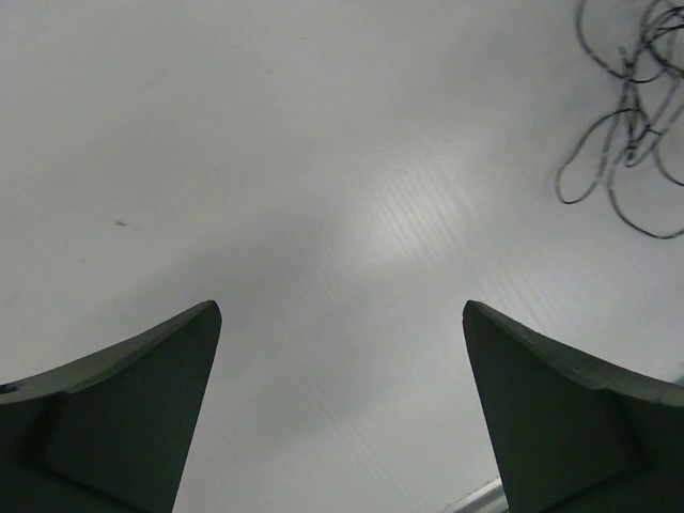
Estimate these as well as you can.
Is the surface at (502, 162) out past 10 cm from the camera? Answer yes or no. yes
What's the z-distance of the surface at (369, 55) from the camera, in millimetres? The surface at (369, 55) sits about 262 mm away.
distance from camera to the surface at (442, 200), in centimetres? Roughly 26.7 cm.
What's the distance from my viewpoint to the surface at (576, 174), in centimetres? Close to 26.9 cm.
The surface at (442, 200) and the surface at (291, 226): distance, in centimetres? 9.8 cm
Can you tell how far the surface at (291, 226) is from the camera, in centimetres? Depth: 26.6 cm.
